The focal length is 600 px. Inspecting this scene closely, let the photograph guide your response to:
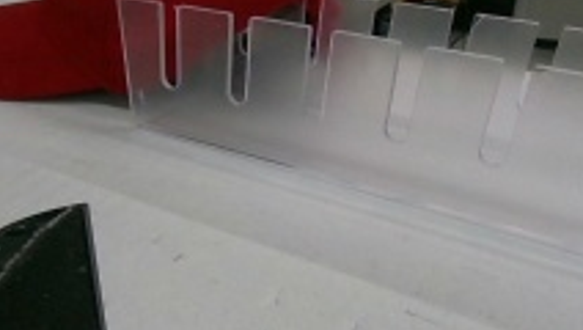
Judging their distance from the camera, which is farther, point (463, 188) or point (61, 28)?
point (61, 28)

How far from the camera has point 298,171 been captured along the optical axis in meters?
0.274

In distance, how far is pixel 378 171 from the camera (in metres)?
0.251

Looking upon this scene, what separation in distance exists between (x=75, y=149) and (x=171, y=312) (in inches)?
5.28

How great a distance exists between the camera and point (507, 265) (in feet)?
0.693

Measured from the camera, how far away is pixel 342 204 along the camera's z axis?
0.248m

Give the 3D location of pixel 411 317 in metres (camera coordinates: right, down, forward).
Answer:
(0.038, 0.049, 0.188)

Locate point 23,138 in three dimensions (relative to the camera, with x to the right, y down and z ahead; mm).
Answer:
(-134, -13, 304)

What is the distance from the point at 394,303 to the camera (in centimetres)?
19.4

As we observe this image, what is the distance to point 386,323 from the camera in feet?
0.609

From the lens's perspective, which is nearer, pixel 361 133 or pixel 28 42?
pixel 361 133

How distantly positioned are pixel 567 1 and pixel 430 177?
1744 millimetres

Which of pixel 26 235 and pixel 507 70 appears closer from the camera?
pixel 26 235

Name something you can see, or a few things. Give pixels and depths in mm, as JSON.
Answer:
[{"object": "rack", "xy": [501, 105], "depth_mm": 217}]

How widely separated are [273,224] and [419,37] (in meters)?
0.114

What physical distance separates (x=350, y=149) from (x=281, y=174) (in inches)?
1.42

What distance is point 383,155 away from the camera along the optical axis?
0.808 ft

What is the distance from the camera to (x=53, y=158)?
0.286 m
